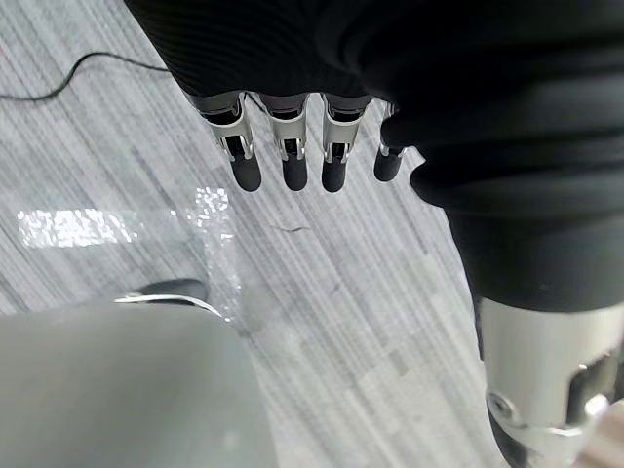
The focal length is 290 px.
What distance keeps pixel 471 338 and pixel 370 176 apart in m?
0.46

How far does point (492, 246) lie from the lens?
6.2cm

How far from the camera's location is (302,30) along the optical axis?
0.06 metres

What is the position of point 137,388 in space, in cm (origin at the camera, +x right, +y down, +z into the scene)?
(-5.9, 4.7, 9.6)

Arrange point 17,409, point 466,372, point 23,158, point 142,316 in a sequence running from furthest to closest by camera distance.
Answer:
point 466,372 → point 23,158 → point 142,316 → point 17,409

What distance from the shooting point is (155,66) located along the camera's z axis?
18.91 inches

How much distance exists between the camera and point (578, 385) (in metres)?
0.06

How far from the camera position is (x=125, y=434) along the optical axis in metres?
0.08

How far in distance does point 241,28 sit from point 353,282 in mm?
569

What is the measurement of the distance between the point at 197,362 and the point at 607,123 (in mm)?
138

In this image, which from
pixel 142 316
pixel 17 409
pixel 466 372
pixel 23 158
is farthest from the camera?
pixel 466 372

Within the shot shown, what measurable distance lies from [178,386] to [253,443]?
0.04 meters

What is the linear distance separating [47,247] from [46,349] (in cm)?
51.1

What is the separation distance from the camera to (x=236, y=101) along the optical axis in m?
0.11

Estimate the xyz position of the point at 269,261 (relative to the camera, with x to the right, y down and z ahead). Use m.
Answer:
(-0.097, 0.036, 0.565)

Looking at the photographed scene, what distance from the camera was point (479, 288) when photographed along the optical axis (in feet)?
0.23

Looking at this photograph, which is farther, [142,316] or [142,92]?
[142,92]

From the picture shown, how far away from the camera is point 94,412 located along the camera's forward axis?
8.3 centimetres

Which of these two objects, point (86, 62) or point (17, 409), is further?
point (86, 62)

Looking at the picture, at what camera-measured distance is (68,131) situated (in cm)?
46.6

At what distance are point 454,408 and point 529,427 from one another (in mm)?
786

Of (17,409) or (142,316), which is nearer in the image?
(17,409)

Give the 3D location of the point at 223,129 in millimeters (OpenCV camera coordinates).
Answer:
(-41, -49, 127)
